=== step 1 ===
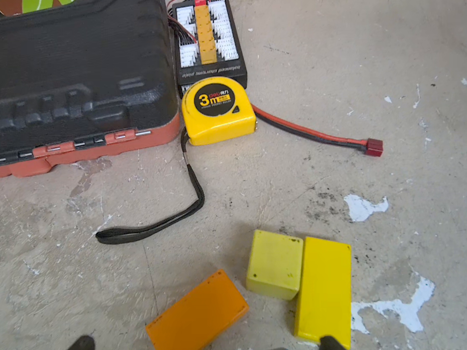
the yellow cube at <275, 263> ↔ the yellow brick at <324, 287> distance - 3 cm
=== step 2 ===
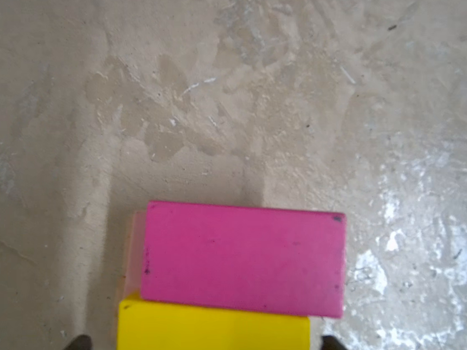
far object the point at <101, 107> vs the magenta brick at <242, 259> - the point at <101, 107>
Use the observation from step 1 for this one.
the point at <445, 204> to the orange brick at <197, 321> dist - 19 cm
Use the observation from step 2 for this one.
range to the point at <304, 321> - 8 cm
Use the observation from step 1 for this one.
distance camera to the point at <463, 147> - 24 cm
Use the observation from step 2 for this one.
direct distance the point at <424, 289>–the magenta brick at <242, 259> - 9 cm
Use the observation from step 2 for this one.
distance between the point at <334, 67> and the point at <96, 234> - 13 cm
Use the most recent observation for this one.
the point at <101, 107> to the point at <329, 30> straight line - 11 cm
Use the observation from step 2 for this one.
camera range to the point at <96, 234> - 13 cm
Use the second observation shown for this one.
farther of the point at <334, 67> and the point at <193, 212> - the point at <334, 67>
